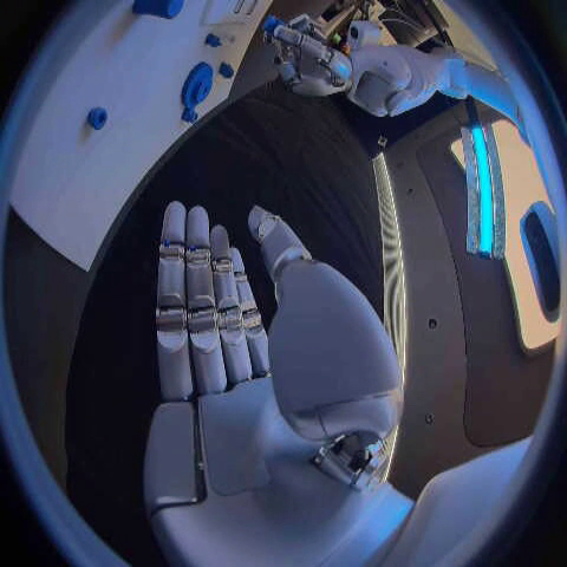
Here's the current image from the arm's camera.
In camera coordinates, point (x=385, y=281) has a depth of 55 inches.
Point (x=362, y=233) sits 52 inches from the camera.
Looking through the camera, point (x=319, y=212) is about 39 inches away.
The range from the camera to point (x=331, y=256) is 39 inches.
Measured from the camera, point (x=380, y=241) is 62 inches away.
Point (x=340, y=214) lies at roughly 45 inches from the camera.
